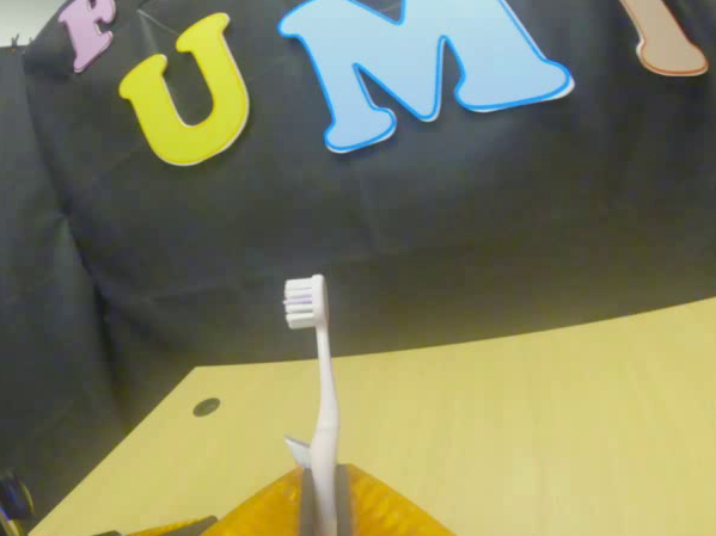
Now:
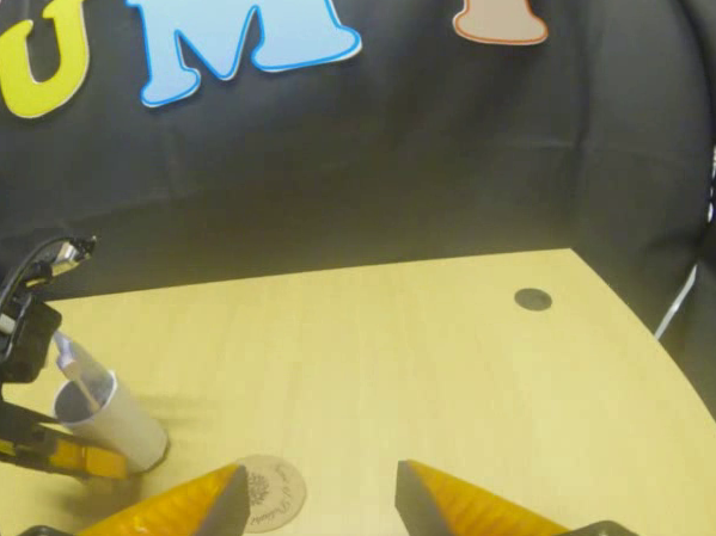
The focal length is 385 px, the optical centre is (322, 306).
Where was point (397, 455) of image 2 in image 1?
[655, 525]
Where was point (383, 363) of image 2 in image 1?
[634, 433]
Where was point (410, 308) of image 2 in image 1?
[644, 369]
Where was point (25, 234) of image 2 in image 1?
[188, 294]
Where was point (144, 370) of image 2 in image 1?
[363, 453]
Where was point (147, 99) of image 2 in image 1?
[333, 144]
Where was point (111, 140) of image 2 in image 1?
[293, 189]
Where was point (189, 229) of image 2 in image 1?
[393, 288]
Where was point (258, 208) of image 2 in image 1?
[475, 264]
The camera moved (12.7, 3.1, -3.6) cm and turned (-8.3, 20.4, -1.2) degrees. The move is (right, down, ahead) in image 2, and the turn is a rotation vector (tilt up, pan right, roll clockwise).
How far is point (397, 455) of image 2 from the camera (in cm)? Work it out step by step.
Same point in image 1: (655, 525)
Lens distortion: too large to triangulate
Depth by eye ≈ 31.2 cm
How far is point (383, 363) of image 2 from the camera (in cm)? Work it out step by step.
Same point in image 1: (634, 433)
Lens distortion: too large to triangulate
Depth by eye ≈ 42.0 cm
